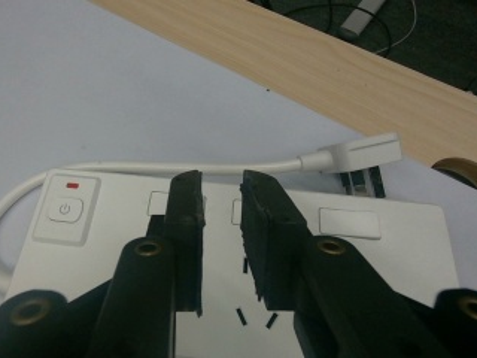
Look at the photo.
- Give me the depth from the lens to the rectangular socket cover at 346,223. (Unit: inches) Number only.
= 6.3
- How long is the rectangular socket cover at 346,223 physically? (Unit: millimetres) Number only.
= 29
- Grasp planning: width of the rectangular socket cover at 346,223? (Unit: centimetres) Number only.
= 1.3
